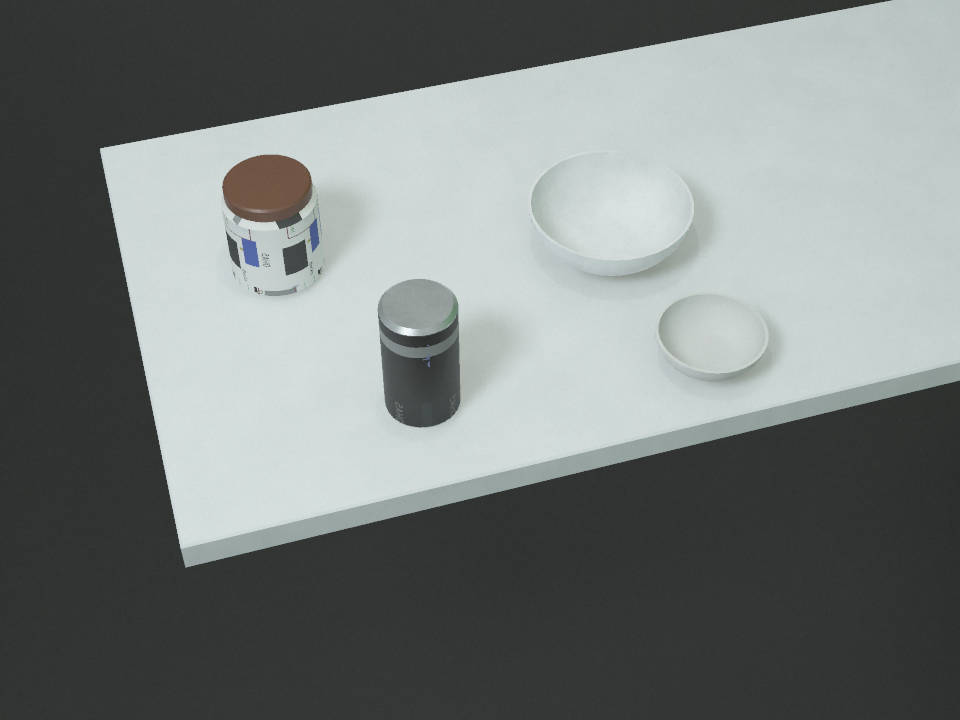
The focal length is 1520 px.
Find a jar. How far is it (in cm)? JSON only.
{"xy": [272, 225], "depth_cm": 135.3}
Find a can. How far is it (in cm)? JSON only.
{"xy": [420, 352], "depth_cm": 123.6}
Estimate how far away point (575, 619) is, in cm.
195.9
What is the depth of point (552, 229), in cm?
146.1
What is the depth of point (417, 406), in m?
1.28
